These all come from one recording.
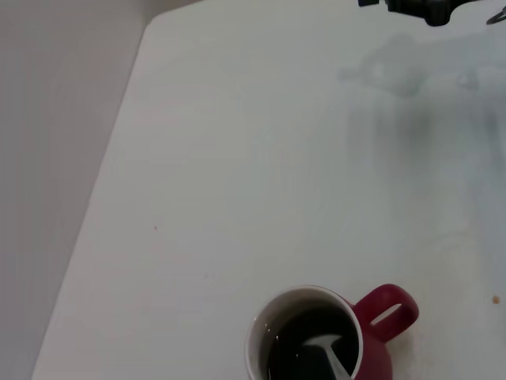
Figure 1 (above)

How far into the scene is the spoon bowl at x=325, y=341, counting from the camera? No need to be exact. About 372 mm.
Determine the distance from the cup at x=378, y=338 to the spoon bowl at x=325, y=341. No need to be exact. About 52 mm.
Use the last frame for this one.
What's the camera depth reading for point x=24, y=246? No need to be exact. About 501 mm.
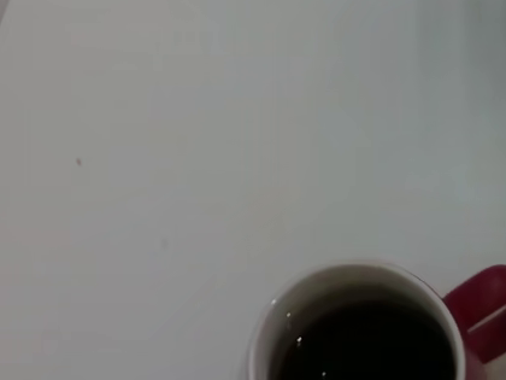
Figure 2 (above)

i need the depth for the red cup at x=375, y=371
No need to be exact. About 326 mm.
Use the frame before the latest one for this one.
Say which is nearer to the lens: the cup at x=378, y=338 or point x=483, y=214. The cup at x=378, y=338.
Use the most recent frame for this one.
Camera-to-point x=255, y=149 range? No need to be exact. About 438 mm.
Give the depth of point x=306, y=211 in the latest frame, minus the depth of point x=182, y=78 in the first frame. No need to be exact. -255 mm.
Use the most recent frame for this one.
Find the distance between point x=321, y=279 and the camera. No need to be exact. About 292 mm.
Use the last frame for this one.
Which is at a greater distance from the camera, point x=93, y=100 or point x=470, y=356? Point x=93, y=100.
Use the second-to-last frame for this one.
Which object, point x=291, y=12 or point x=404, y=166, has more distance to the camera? Point x=291, y=12.
